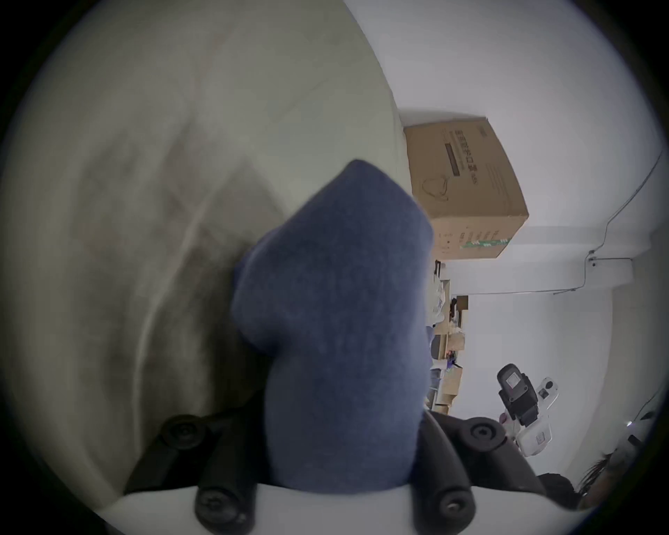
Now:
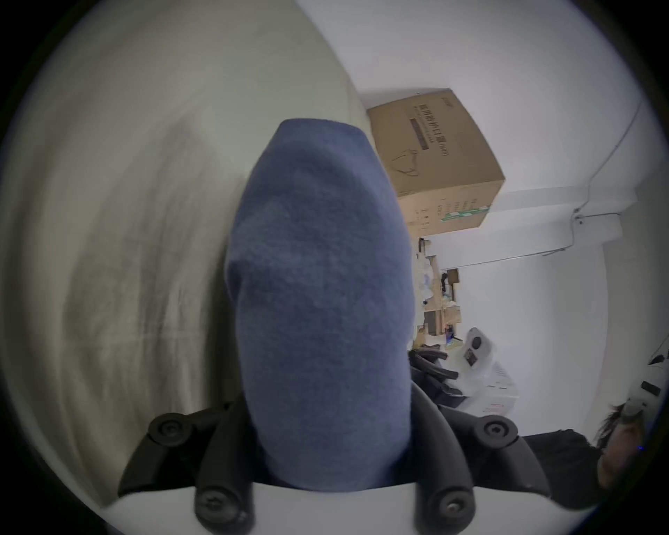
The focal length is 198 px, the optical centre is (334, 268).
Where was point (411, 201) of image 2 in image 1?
[436, 225]
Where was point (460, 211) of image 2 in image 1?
[481, 241]
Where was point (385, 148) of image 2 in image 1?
[418, 169]
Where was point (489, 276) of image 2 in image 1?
[498, 307]
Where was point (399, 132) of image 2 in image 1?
[433, 155]
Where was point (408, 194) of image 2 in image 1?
[435, 217]
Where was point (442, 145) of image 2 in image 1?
[473, 174]
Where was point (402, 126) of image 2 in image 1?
[437, 149]
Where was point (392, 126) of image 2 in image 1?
[427, 148]
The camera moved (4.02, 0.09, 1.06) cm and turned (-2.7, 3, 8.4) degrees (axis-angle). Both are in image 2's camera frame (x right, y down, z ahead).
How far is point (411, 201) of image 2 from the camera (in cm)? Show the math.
In image 1: (436, 225)
Lens distortion: too large to triangulate
Depth by eye ≈ 71.4 cm
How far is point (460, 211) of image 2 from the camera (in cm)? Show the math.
In image 1: (481, 241)
Lens distortion: too large to triangulate
Depth by eye ≈ 78.9 cm
